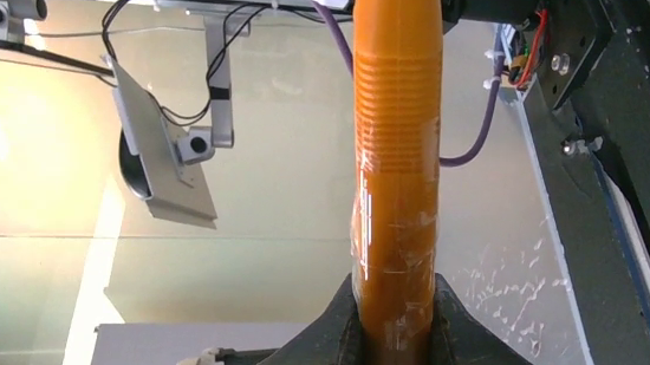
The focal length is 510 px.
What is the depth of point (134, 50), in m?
0.742
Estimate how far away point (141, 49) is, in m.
0.742
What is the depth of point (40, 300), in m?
1.737
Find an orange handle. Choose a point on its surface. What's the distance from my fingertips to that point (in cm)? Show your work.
Where the fingertips would meet: at (397, 280), depth ≈ 14.9 cm
Orange handle: at (397, 2), depth ≈ 8.3 cm
Ahead = object depth − fingertip depth = 8.3 − 14.9 = -6.6 cm
Right of the fingertips ≈ 0.0 cm
Down from the fingertips ≈ -5.3 cm
Distance = √(ahead² + right² + down²) = √((-6.6)² + 0.0² + (-5.3)²) = 8.5 cm
